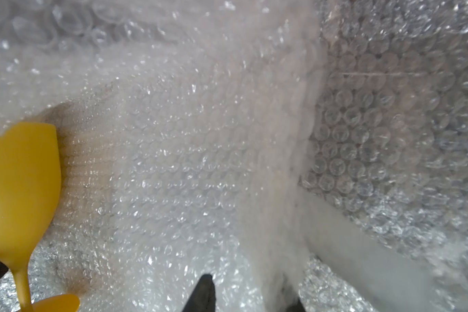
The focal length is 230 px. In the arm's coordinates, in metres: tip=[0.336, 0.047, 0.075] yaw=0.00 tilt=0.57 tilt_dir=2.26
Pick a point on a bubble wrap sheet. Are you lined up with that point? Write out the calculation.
Bubble wrap sheet: at (438, 152)
Going straight down, the gripper lands at: (279, 232)
Error right in the picture ~ 0.083 m
Error up in the picture ~ 0.052 m
Picture right, in the arm's axes = (cos(yaw), sin(yaw)) = (cos(0.00), sin(0.00)) = (1.000, 0.000)
Picture up, in the arm's axes = (-sin(yaw), cos(yaw)) = (0.000, 1.000)
Move = error right * picture right + error up * picture up = 0.083 * (1.000, 0.000) + 0.052 * (0.000, 1.000) = (0.083, 0.052) m
Goal = tip + move = (0.336, 0.047) + (0.083, 0.052) = (0.419, 0.099) m
Distance to move = sqrt(0.083**2 + 0.052**2) = 0.098 m
Lined up (within 0.02 m)? 0.098 >= 0.02, so no
